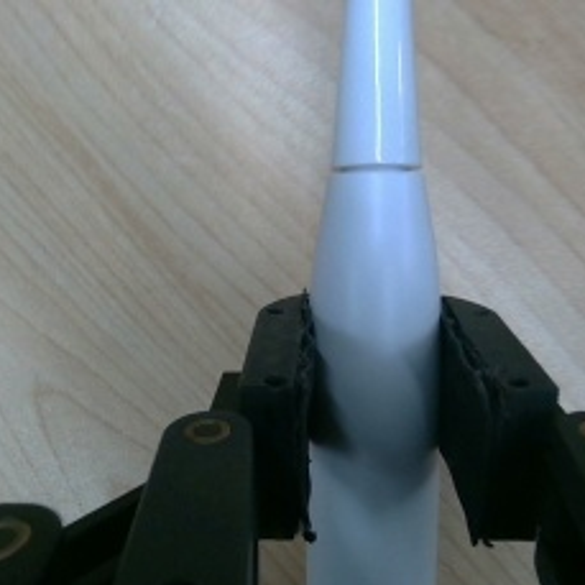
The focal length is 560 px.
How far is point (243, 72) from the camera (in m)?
0.125
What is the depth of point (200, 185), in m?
0.126
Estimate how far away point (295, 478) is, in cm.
7.8
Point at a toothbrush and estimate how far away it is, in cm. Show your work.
Position in the image: (374, 272)
Opposite edges: (312, 306), (437, 307)
Apparent size = √((437 - 312)² + (307 - 306)²) = 125 px
Real size ≈ 2.1 cm
Distance from the camera = focal length · real size / apparent size = 560 · 2.1 / 125 = 9.4 cm
